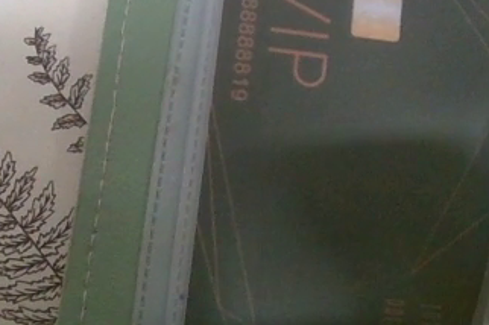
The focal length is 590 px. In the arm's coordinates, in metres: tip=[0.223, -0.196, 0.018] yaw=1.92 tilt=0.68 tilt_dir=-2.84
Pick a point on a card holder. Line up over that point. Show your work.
Card holder: pixel (105, 167)
Spot straight below the gripper: (227, 293)
Error right in the image ≈ -0.020 m
Error up in the image ≈ 0.020 m
Image right, in the arm's axes = (cos(yaw), sin(yaw)) = (cos(1.92), sin(1.92)) = (-0.342, 0.940)
Image up, in the arm's axes = (-sin(yaw), cos(yaw)) = (-0.940, -0.342)
Move = error right · image right + error up · image up = -0.020 · (-0.342, 0.940) + 0.020 · (-0.940, -0.342) = (-0.012, -0.026) m
Goal = tip + move = (0.223, -0.196) + (-0.012, -0.026) = (0.211, -0.222) m
Distance to move = √((-0.012)² + (-0.026)²) = 0.029 m
Lined up to begin with (within 0.02 m)? 0.029 ≥ 0.02, so no
